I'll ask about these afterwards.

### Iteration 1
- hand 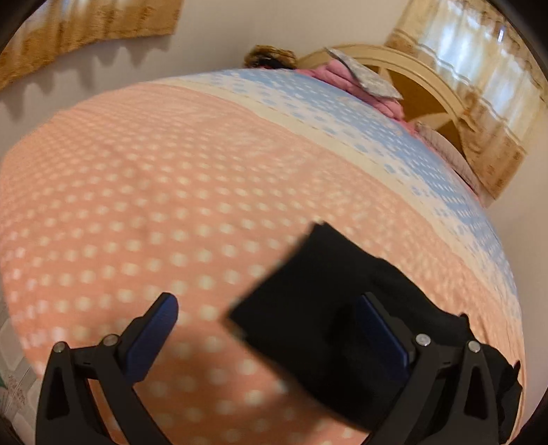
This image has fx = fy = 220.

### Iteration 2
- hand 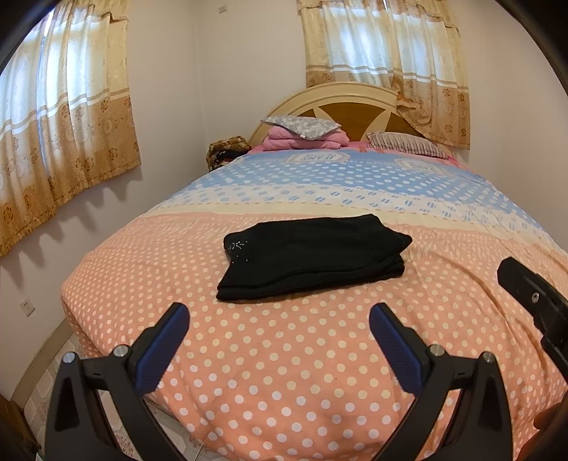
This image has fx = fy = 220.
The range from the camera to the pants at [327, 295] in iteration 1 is 141 millimetres.
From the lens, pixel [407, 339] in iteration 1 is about 61 millimetres away.
